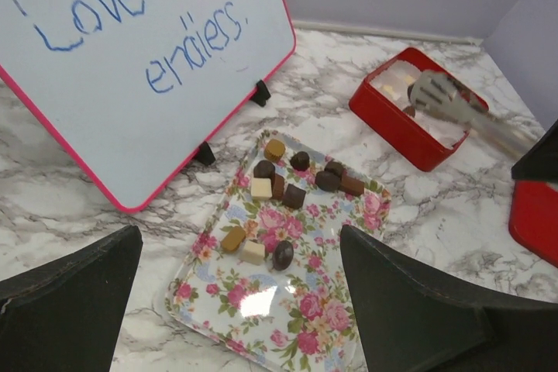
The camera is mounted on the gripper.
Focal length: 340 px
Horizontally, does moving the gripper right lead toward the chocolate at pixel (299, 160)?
Yes
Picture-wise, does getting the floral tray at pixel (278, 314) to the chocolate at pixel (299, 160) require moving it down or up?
Up
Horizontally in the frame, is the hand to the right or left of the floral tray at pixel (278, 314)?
Left
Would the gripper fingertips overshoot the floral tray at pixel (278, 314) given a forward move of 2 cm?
No
